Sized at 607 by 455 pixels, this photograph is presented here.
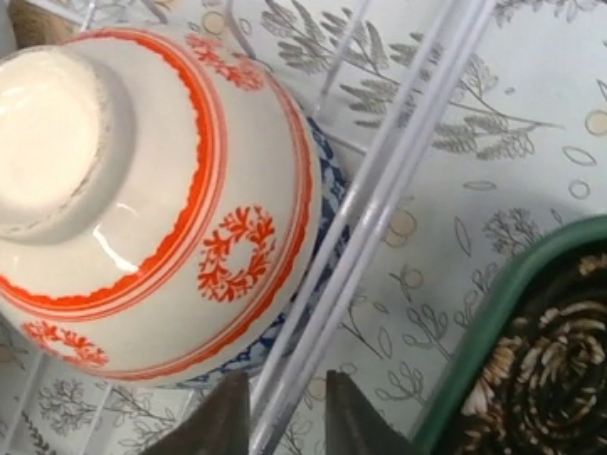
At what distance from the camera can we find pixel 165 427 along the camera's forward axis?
25.9 cm

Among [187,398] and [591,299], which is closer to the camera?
[591,299]

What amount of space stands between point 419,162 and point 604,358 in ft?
0.30

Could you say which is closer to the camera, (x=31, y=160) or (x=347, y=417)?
(x=347, y=417)

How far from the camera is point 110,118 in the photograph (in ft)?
0.49

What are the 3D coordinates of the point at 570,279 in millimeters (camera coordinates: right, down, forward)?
(63, 12, 156)

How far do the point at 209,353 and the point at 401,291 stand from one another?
0.09m

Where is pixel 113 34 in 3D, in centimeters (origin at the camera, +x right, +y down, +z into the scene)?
(-5.0, -5.1, 18.0)

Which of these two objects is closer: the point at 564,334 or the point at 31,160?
the point at 31,160

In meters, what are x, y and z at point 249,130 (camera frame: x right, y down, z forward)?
(-0.014, -0.024, 0.171)

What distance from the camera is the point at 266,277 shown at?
172mm

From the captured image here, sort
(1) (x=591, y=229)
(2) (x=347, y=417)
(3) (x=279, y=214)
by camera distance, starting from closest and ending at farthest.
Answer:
(2) (x=347, y=417)
(1) (x=591, y=229)
(3) (x=279, y=214)

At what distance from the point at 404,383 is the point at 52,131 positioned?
153 millimetres

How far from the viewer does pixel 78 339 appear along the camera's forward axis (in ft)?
0.54

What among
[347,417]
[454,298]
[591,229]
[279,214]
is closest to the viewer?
[347,417]

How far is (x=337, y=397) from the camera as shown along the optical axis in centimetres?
12.2

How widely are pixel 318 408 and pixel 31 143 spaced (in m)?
0.15

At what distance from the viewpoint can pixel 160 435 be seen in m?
0.26

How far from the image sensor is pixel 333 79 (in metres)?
0.24

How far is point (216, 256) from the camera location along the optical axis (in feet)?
0.53

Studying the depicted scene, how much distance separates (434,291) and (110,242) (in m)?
0.13

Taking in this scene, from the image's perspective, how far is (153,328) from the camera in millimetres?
160

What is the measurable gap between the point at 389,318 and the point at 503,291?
92 mm
